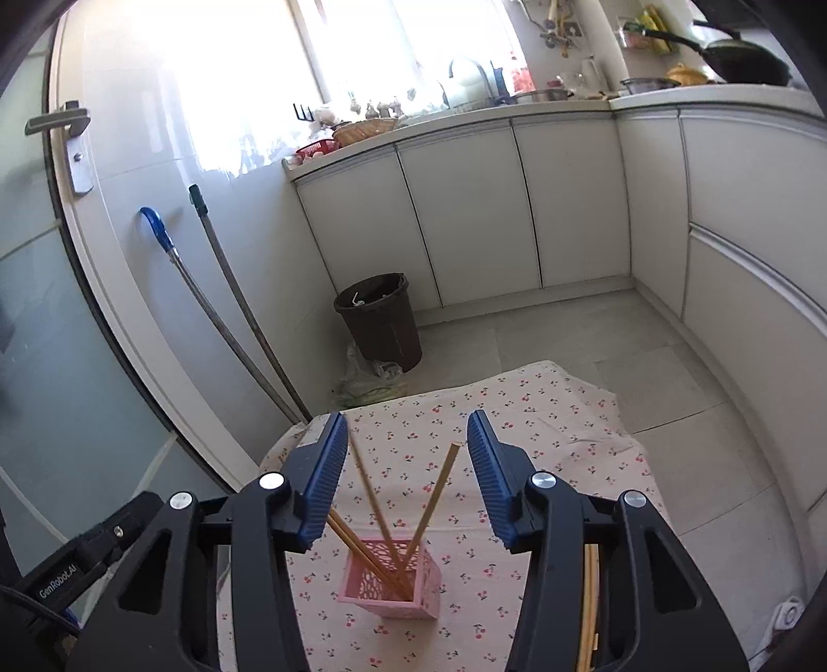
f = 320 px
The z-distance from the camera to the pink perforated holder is 24 cm.
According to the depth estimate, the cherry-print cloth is 43 cm from the camera.
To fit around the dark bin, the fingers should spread 22 cm.
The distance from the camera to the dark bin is 101 cm.
